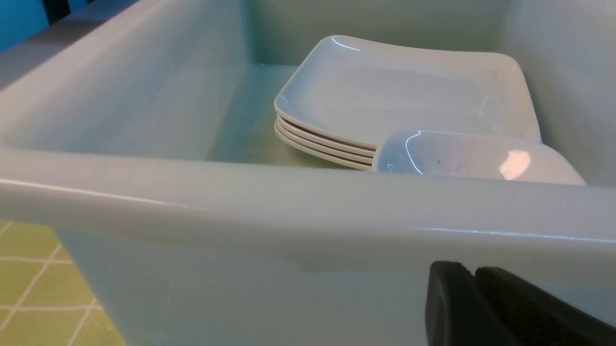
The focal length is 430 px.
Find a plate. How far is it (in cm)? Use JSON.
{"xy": [368, 88], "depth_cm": 46.1}
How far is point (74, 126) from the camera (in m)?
0.196
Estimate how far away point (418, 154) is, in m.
0.307
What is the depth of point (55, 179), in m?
0.135
